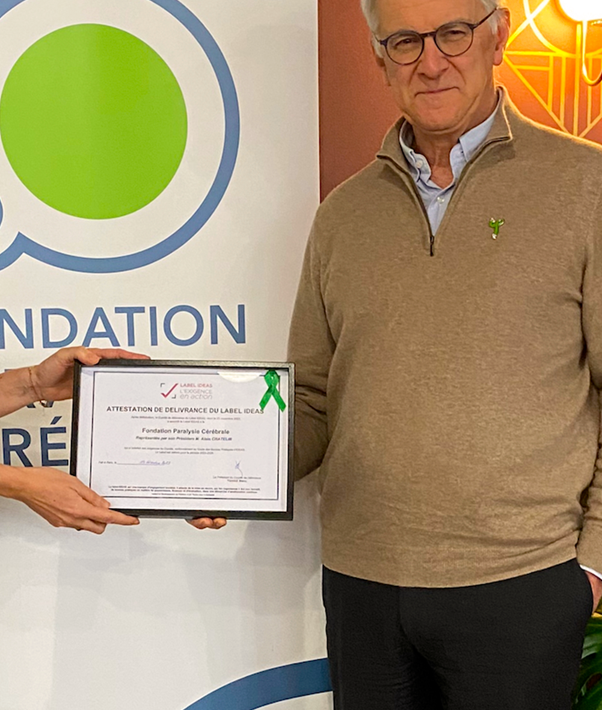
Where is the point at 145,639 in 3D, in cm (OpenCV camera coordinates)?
(-28, 51, 257)

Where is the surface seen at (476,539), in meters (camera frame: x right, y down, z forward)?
(0.26, 0.28, 2.21)

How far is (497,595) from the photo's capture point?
7.24 ft

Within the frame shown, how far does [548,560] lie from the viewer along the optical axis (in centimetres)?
223

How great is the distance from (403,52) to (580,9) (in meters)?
0.81

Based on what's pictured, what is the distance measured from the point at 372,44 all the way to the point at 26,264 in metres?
0.69

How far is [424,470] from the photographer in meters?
2.24

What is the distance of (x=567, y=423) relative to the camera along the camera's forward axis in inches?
89.1

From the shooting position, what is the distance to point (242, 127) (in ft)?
8.64

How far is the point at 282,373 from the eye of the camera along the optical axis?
7.72ft

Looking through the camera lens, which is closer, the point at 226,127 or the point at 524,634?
the point at 524,634

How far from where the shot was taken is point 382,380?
231 centimetres

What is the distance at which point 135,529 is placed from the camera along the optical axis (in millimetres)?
2578

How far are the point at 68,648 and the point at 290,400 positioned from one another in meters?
0.63

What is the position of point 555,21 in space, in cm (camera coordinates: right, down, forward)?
(51, -66, 310)

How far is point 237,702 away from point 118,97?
1.08 metres

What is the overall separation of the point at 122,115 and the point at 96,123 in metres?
0.05

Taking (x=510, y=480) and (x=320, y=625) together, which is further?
(x=320, y=625)

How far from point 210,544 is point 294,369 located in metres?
0.36

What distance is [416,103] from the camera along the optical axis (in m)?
2.32
